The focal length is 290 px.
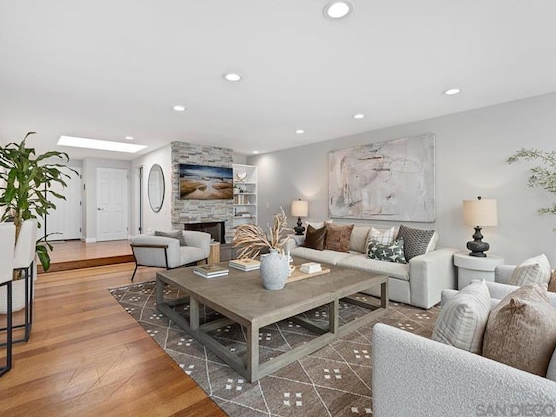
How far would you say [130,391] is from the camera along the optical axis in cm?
180

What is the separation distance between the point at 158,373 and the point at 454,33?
316 cm

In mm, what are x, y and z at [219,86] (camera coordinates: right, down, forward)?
(-598, -1246, 2919)

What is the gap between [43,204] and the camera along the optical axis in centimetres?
325

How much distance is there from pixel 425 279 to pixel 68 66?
13.1 ft

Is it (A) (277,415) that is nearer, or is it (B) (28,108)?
(A) (277,415)

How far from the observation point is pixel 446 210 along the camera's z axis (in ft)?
12.9

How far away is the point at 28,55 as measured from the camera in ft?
7.49

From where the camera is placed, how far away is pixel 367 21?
1.89 metres

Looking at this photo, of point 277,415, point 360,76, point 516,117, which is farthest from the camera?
point 516,117

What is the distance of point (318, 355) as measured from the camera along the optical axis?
2.21 metres

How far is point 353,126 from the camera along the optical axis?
4490mm

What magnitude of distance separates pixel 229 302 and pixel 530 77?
3.46 metres

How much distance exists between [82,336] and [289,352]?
1.84m

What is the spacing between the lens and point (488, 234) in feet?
11.8

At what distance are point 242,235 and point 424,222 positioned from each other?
2877mm

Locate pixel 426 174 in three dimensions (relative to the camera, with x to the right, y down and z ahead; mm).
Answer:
(2104, -483, 4077)

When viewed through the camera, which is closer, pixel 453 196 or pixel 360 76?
pixel 360 76

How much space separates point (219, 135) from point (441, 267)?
3.95 m

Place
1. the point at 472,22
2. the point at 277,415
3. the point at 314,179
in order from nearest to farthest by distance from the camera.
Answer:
the point at 277,415 < the point at 472,22 < the point at 314,179

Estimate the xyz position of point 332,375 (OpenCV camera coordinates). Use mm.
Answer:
(371, 1137, 1958)

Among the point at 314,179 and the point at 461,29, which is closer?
the point at 461,29

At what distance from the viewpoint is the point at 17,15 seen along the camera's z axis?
5.92ft
